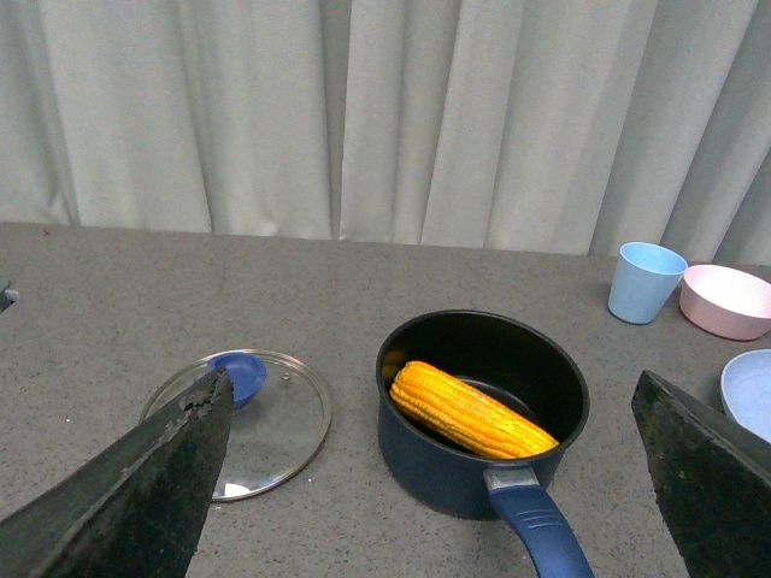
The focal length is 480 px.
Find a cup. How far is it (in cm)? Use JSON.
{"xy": [648, 270], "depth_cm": 55.6}
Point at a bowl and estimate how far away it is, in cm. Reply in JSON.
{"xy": [737, 294], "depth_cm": 63.3}
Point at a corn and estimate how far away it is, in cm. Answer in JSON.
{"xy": [429, 396], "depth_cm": 39.2}
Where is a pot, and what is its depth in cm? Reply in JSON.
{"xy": [488, 349], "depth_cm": 46.2}
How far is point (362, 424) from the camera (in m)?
0.442
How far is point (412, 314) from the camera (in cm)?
58.9
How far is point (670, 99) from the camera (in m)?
0.628
